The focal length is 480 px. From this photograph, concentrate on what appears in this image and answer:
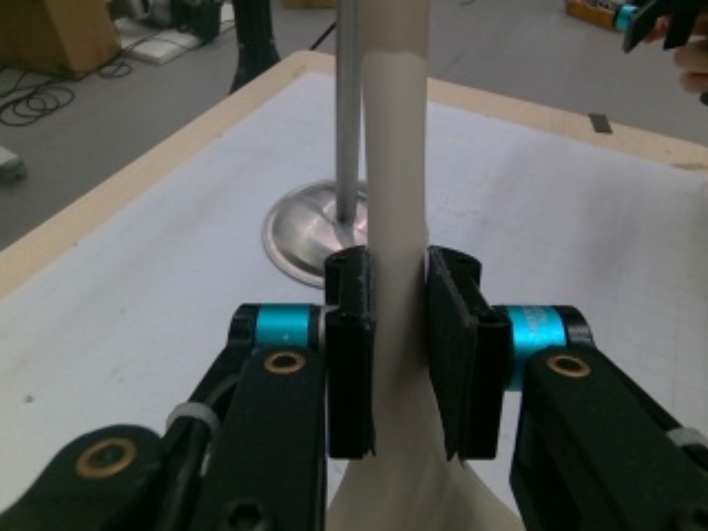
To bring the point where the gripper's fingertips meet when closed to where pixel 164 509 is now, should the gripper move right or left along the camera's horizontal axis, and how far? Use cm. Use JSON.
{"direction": "left", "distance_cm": 3.0}

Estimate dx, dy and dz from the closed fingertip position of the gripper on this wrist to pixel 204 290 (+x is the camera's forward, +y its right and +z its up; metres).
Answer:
(0.270, -0.129, -0.014)

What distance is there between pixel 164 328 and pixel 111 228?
0.132 m

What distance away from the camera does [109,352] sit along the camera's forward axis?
0.340m

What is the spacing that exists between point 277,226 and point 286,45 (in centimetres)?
205.4

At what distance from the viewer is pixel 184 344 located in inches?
13.69

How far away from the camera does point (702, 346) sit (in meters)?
0.361

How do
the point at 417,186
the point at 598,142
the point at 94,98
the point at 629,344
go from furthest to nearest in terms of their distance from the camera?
the point at 94,98 → the point at 598,142 → the point at 629,344 → the point at 417,186

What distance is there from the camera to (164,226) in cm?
43.3

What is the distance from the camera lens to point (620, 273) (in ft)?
1.353

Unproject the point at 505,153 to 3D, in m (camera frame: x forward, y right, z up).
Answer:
(0.538, 0.170, 0.126)

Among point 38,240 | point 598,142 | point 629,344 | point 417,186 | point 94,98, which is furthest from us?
point 94,98

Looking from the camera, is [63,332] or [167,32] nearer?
[63,332]

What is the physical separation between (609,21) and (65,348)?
300.8 centimetres

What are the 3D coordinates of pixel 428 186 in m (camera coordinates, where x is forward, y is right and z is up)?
(0.489, 0.075, 0.080)

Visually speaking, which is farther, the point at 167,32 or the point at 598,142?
the point at 167,32

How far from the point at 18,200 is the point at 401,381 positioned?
5.373ft

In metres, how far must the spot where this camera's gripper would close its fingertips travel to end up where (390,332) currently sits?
0.014

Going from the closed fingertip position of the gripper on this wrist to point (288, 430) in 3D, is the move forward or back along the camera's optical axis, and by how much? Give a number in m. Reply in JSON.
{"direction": "back", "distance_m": 0.056}

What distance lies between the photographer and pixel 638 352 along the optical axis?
1.163ft

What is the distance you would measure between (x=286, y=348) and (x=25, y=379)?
33.6 centimetres

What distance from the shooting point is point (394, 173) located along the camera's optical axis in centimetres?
9.4

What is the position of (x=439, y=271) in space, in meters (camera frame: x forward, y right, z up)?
(0.093, 0.016, -0.001)

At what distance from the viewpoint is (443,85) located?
68.0cm

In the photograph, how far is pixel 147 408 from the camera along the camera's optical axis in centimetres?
31.2

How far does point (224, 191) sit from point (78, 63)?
74.28 inches

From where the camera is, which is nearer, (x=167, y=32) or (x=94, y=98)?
(x=94, y=98)
